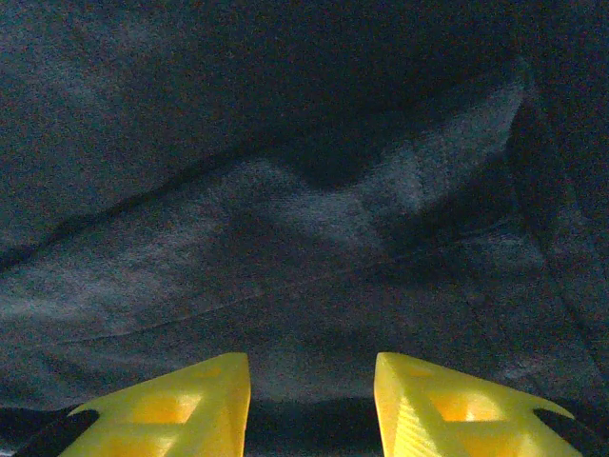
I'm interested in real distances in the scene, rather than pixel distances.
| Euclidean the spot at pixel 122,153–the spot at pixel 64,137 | 0.021 m |
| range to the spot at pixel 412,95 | 0.094 m |
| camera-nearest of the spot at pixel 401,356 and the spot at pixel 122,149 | the spot at pixel 401,356 |
